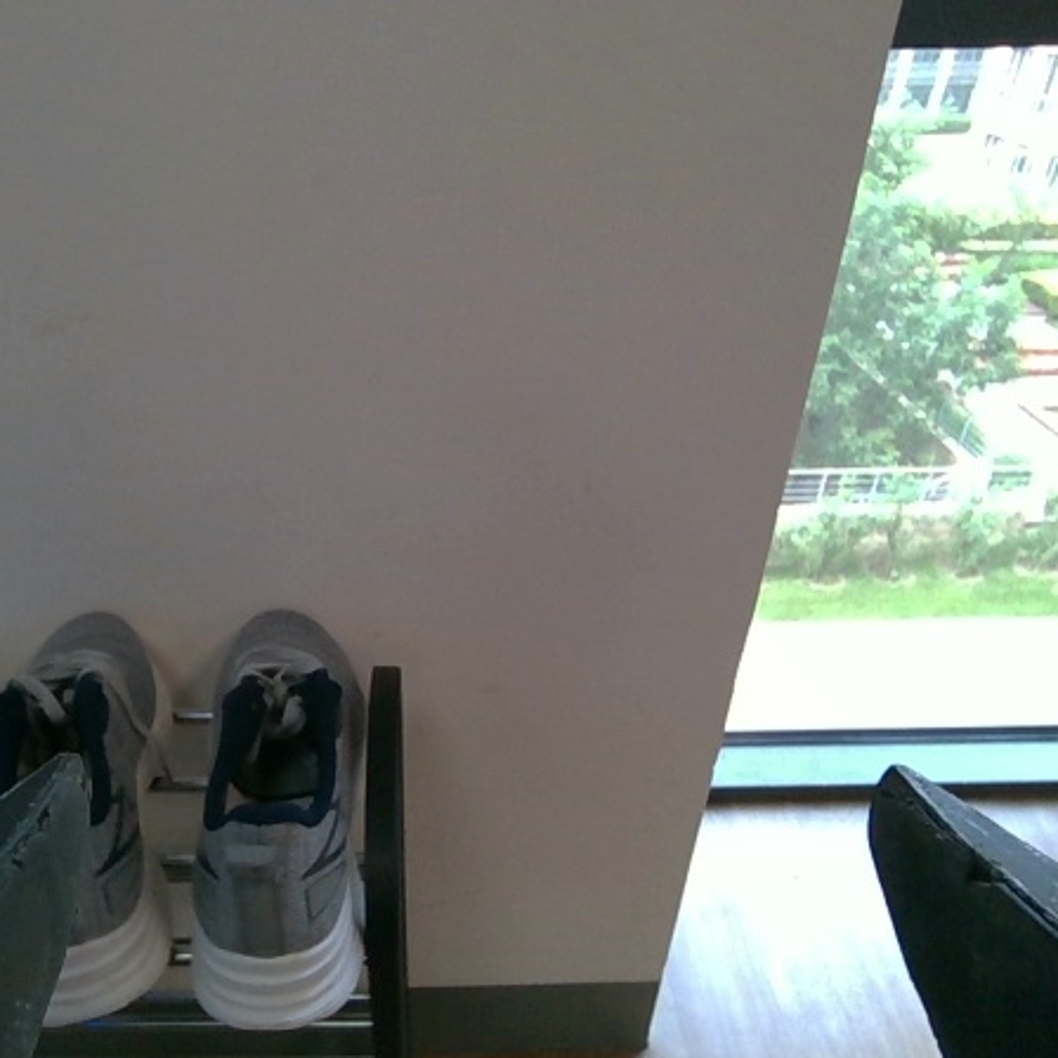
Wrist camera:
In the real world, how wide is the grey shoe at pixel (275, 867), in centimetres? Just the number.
7.4
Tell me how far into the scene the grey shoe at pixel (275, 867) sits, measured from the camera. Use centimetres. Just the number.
45.9
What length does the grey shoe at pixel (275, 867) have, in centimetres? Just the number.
23.2
